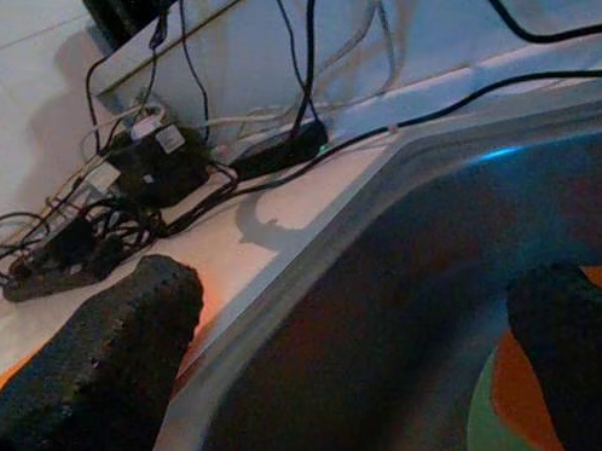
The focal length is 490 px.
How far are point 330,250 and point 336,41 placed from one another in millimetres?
259

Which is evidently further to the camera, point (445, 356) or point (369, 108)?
point (369, 108)

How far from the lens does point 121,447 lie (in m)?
0.069

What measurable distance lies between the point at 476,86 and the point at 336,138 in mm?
192

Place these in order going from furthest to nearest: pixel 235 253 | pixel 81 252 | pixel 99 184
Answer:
1. pixel 99 184
2. pixel 81 252
3. pixel 235 253

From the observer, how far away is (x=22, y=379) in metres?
0.064

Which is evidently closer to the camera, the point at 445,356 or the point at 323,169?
the point at 445,356

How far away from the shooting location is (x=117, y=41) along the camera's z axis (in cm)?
85.6

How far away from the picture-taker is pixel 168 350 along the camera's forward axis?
85 mm

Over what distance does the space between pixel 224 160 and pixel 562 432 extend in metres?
0.722

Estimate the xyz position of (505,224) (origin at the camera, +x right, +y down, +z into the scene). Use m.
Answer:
(0.173, -0.001, 0.395)

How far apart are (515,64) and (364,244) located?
21.7 centimetres

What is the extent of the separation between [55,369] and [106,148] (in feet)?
2.596

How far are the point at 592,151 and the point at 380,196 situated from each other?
16.6 cm

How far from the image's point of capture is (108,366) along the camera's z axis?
0.067 meters

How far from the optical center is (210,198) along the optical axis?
2.038 feet

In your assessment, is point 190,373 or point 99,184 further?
point 99,184

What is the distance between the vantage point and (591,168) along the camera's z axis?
342 millimetres

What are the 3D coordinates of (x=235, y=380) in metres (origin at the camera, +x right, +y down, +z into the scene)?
(-0.041, 0.097, 0.300)

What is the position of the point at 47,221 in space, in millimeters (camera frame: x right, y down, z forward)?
(-431, -6, 841)

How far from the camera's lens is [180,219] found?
0.632 m

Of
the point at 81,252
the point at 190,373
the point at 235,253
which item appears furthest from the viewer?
the point at 81,252

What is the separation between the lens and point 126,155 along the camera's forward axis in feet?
2.492
